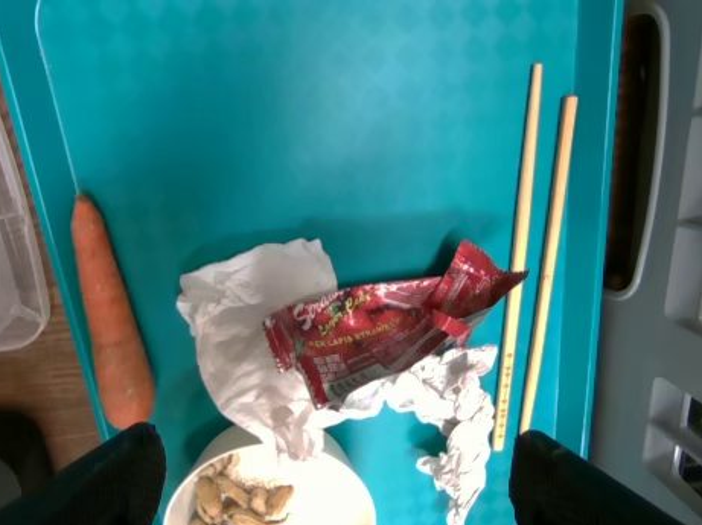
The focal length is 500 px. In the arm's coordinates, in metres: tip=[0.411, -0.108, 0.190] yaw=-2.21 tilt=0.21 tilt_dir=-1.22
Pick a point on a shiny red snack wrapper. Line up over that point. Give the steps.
Shiny red snack wrapper: at (354, 337)
Spot straight below the gripper: (300, 243)
Error right in the picture ≈ 0.028 m
Error up in the picture ≈ -0.046 m
Picture right, in the arm's axes = (cos(yaw), sin(yaw)) = (cos(-2.21), sin(-2.21)) = (-0.597, -0.803)
Picture up, in the arm's axes = (-sin(yaw), cos(yaw)) = (0.803, -0.597)
Move = error right × picture right + error up × picture up = 0.028 × (-0.597, -0.803) + (-0.046) × (0.803, -0.597) = (-0.054, 0.005) m
Goal = tip + move = (0.411, -0.108) + (-0.054, 0.005) = (0.357, -0.103) m
Distance to move = √((-0.054)² + 0.005²) = 0.054 m
Lined up to begin with (within 0.02 m)? 0.054 ≥ 0.02, so no
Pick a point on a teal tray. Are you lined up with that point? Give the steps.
Teal tray: at (255, 122)
Spot straight below the gripper: (300, 243)
Error right in the picture ≈ -0.022 m
Error up in the picture ≈ 0.063 m
Picture right, in the arm's axes = (cos(yaw), sin(yaw)) = (cos(-2.21), sin(-2.21)) = (-0.597, -0.803)
Picture up, in the arm's axes = (-sin(yaw), cos(yaw)) = (0.803, -0.597)
Move = error right × picture right + error up × picture up = -0.022 × (-0.597, -0.803) + 0.063 × (0.803, -0.597) = (0.064, -0.020) m
Goal = tip + move = (0.411, -0.108) + (0.064, -0.020) = (0.475, -0.128) m
Distance to move = √(0.064² + (-0.020)²) = 0.067 m
Lined up (within 0.02 m)? 0.067 ≥ 0.02, so no
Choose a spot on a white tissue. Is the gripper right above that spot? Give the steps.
White tissue: at (241, 288)
Spot straight below the gripper: (300, 243)
Error right in the picture ≈ -0.032 m
Error up in the picture ≈ -0.022 m
Picture right, in the arm's axes = (cos(yaw), sin(yaw)) = (cos(-2.21), sin(-2.21)) = (-0.597, -0.803)
Picture up, in the arm's axes = (-sin(yaw), cos(yaw)) = (0.803, -0.597)
Move = error right × picture right + error up × picture up = -0.032 × (-0.597, -0.803) + (-0.022) × (0.803, -0.597) = (0.001, 0.039) m
Goal = tip + move = (0.411, -0.108) + (0.001, 0.039) = (0.412, -0.069) m
Distance to move = √(0.001² + 0.039²) = 0.039 m
Lined up (within 0.02 m)? 0.039 ≥ 0.02, so no
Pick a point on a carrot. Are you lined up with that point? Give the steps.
Carrot: at (127, 388)
Spot straight below the gripper: (300, 243)
Error right in the picture ≈ -0.094 m
Error up in the picture ≈ -0.075 m
Picture right, in the arm's axes = (cos(yaw), sin(yaw)) = (cos(-2.21), sin(-2.21)) = (-0.597, -0.803)
Picture up, in the arm's axes = (-sin(yaw), cos(yaw)) = (0.803, -0.597)
Move = error right × picture right + error up × picture up = -0.094 × (-0.597, -0.803) + (-0.075) × (0.803, -0.597) = (-0.004, 0.120) m
Goal = tip + move = (0.411, -0.108) + (-0.004, 0.120) = (0.407, 0.012) m
Distance to move = √((-0.004)² + 0.120²) = 0.120 m
Lined up (within 0.02 m)? 0.120 ≥ 0.02, so no
